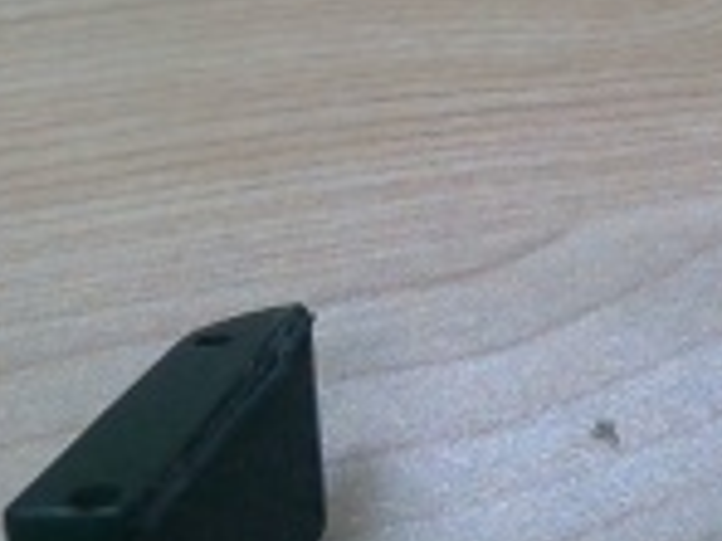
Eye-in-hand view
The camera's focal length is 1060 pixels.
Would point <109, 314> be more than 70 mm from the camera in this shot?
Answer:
Yes.
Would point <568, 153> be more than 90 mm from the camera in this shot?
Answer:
Yes.
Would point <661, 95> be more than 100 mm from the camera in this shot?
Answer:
Yes.
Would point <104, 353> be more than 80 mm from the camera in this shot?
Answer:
Yes.
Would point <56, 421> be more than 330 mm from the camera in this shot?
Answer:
No.
